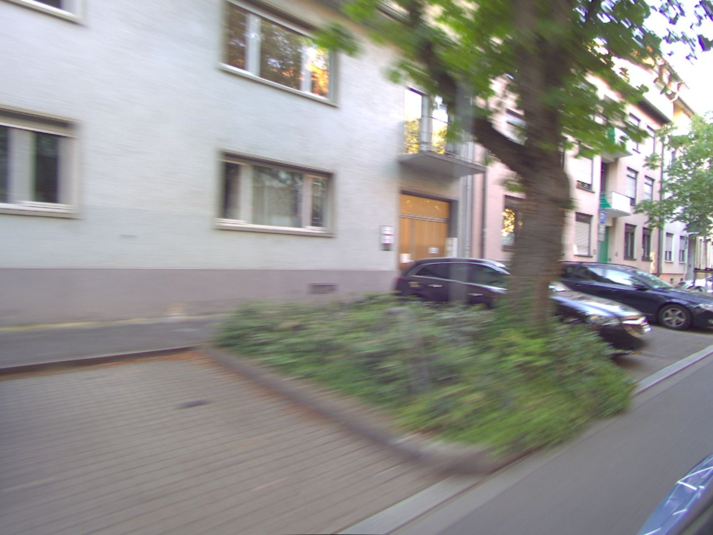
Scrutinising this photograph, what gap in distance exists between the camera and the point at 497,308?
501 cm

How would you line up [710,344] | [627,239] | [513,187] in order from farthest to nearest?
1. [627,239]
2. [710,344]
3. [513,187]

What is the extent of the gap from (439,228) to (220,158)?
8440 mm

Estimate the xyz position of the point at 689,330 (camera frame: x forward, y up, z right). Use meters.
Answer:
(10.95, -1.44, 7.93)

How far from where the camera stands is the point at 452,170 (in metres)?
13.8

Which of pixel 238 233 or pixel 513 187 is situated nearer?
pixel 513 187

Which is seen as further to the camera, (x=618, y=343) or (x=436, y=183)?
(x=436, y=183)

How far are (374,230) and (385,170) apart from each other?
162cm

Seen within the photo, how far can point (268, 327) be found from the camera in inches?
234

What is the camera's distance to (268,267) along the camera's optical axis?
961 cm

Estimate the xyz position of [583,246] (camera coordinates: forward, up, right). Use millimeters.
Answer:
(21245, 950, 10612)

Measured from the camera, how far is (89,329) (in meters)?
6.69

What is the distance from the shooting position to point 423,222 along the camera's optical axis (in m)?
13.6

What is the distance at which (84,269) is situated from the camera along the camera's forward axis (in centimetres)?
715

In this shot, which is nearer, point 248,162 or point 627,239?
point 248,162

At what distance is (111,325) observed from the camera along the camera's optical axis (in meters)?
7.07

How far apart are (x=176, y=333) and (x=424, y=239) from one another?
1099cm

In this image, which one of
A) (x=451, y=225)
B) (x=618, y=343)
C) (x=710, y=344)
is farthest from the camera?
(x=451, y=225)

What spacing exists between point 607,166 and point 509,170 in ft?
73.1

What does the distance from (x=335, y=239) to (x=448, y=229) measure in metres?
5.12

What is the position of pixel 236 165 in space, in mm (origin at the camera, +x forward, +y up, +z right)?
(9694, 2180, -2665)

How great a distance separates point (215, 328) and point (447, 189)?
9492 millimetres

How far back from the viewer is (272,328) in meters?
6.25
